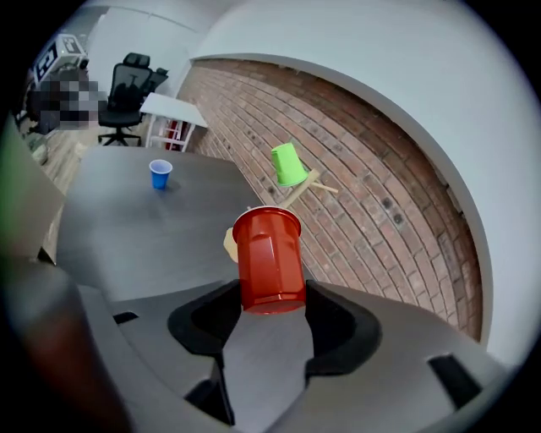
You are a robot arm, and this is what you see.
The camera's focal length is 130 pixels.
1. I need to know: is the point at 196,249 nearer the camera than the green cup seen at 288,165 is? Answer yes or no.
no
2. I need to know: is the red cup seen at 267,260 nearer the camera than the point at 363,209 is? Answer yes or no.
yes
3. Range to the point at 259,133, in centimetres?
67.7 centimetres
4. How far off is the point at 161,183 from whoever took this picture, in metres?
0.341 metres
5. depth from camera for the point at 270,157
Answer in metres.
0.651 metres
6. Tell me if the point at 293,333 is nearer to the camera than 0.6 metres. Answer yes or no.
yes
